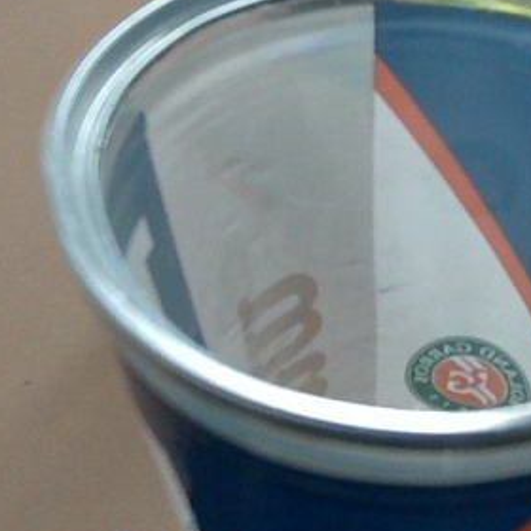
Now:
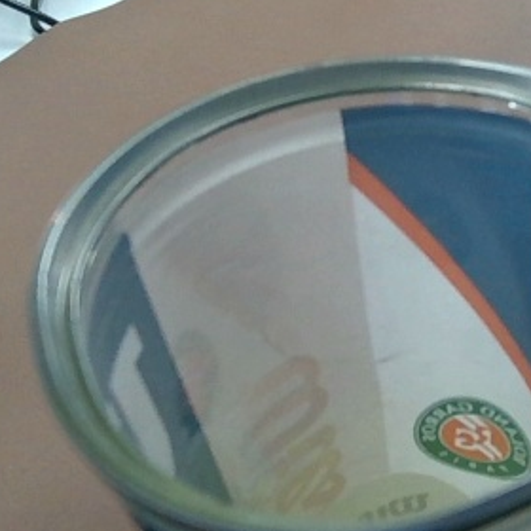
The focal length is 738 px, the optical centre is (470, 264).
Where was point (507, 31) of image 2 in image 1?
out of view
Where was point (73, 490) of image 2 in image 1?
[13, 459]
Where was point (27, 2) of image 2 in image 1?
out of view
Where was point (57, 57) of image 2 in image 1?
[7, 13]
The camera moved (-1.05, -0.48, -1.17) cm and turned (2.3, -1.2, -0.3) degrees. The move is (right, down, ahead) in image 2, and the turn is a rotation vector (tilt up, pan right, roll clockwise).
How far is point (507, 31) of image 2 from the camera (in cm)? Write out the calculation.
Same point in image 1: out of view, so can't triangulate
Depth ≈ 58.7 cm
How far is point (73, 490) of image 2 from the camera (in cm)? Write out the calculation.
Same point in image 1: (13, 459)
Lens distortion: too large to triangulate
Depth ≈ 28.1 cm
